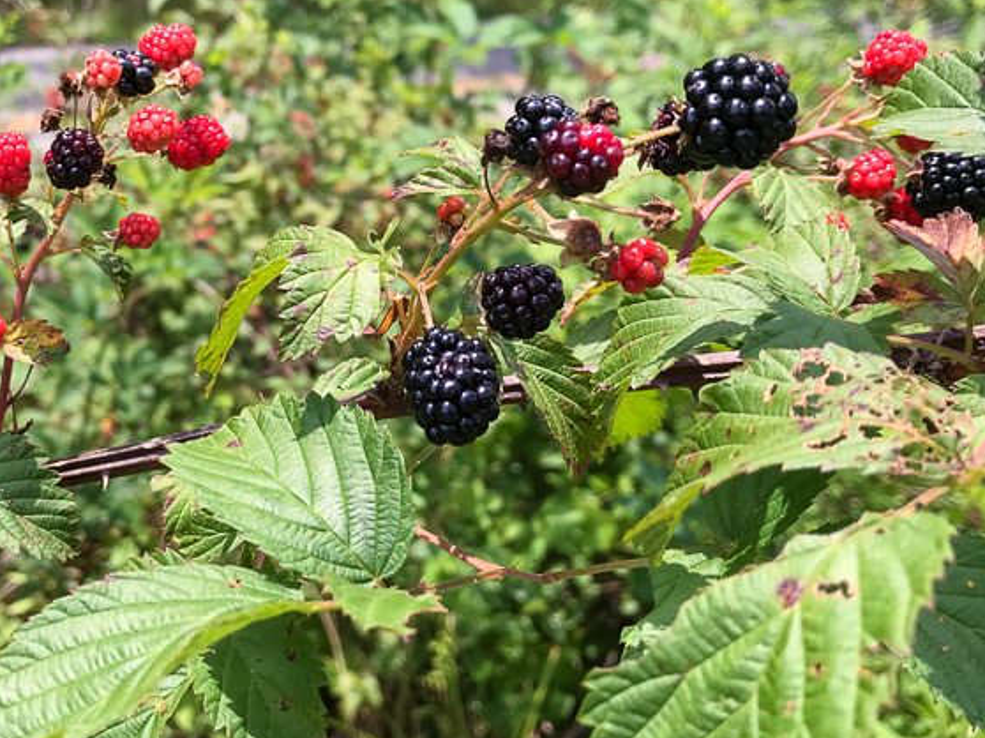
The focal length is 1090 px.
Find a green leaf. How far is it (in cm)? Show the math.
Position in the image: (805, 428)
Endpoints: (625, 537), (947, 392)
Size in the image = sqrt((947 - 625)^2 + (537 - 392)^2) = 353 px
True size: about 5.3 cm
Distance = focal length * true size / size in the image = 1090 * 5.3 / 353 = 16.4 cm
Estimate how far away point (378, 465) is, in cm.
19.3
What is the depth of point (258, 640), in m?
0.196
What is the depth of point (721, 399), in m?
0.171
